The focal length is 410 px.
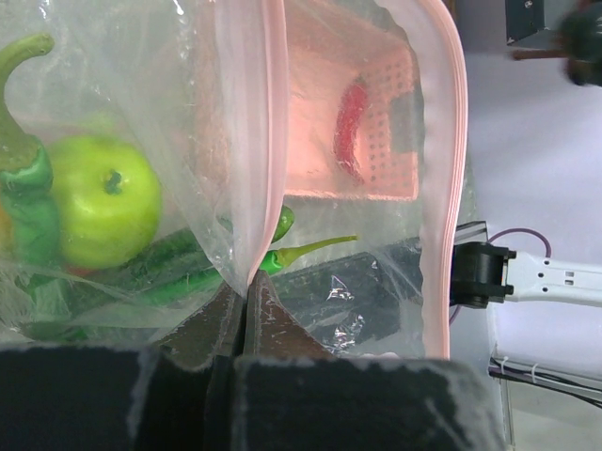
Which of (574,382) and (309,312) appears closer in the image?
(309,312)

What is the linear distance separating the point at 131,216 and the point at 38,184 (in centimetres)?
5.6

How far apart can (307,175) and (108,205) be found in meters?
0.26

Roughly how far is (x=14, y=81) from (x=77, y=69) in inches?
1.90

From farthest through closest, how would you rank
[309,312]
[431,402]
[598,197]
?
[598,197] → [309,312] → [431,402]

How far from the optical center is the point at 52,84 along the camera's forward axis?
316 millimetres

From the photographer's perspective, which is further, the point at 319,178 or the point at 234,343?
the point at 319,178

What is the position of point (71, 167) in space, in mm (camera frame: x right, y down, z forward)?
(-132, -33, 223)

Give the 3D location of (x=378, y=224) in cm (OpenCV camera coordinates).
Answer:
(11.2, -0.2, 60.4)

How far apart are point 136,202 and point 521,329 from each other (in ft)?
2.77

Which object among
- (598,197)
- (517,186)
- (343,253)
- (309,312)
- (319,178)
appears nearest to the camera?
(319,178)

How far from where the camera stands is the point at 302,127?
45.1 centimetres

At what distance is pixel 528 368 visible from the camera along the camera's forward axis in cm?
82.1

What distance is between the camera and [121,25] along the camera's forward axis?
33.8 cm

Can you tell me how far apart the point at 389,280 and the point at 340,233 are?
126mm

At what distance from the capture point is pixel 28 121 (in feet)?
0.99

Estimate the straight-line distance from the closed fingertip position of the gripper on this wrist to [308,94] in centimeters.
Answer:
35.0

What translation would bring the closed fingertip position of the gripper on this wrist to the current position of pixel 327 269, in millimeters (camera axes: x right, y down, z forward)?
(52, 38, 380)

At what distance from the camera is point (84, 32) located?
326 mm

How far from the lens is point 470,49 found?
835mm

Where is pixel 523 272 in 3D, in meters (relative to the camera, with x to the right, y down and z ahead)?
(0.282, 0.061, 0.537)

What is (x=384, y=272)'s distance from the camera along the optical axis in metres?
0.61

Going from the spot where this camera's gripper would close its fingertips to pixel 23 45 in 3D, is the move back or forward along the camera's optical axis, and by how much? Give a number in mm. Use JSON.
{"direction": "forward", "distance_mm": 151}

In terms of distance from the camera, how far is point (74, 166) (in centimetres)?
22.3

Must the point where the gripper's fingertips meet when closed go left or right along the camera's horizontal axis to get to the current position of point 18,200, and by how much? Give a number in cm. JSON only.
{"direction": "left", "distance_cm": 15.0}

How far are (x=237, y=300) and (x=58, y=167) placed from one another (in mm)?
177

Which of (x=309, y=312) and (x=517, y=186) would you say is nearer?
(x=309, y=312)
